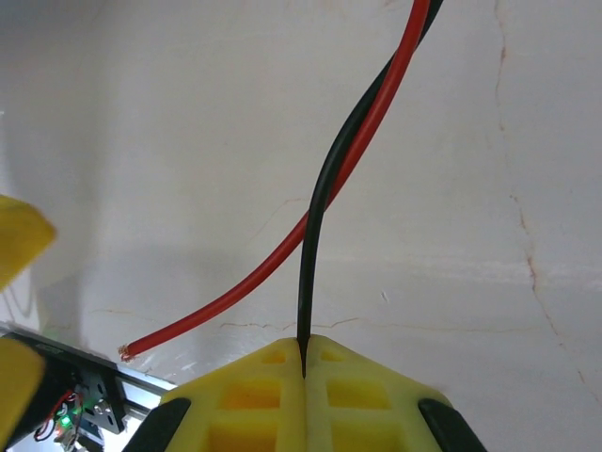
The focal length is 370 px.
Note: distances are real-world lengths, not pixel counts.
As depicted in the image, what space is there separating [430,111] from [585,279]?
79 millimetres

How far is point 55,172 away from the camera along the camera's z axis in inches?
10.74

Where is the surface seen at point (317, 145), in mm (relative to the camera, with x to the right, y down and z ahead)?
(8, -35, 161)

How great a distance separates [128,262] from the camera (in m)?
0.26

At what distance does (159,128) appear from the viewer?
205mm

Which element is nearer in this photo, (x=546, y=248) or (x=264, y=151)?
(x=546, y=248)

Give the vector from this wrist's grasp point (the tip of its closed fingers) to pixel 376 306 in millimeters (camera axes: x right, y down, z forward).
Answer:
(34, 3, 76)

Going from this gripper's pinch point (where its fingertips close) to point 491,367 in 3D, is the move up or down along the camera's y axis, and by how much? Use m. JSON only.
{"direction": "down", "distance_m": 0.025}

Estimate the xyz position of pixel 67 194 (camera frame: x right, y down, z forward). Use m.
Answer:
(-0.173, -0.024, 0.274)

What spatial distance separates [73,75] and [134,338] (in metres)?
0.19

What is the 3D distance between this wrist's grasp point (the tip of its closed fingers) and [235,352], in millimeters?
151

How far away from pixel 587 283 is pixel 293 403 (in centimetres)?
11.9

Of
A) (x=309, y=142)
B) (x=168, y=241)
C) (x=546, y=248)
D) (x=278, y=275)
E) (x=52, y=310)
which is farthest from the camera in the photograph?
(x=52, y=310)

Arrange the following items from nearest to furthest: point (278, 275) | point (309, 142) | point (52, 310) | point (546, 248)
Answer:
point (546, 248) < point (309, 142) < point (278, 275) < point (52, 310)

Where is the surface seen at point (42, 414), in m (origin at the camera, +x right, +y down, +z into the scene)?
(-0.240, 0.177, 0.343)

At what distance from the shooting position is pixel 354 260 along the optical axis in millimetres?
169

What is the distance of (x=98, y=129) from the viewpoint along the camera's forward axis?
23.2 cm

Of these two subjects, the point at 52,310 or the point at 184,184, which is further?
the point at 52,310

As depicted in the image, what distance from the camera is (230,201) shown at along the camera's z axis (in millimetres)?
195

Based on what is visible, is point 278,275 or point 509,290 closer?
point 509,290

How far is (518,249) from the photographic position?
0.13 m

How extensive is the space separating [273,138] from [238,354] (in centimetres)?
13.7

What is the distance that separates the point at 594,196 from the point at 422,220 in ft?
0.18

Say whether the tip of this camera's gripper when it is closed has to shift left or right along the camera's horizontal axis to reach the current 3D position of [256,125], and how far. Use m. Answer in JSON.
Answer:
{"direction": "left", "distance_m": 0.021}

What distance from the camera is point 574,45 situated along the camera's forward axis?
10.9cm

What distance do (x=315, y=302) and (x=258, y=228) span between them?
0.157 ft

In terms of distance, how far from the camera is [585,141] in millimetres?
114
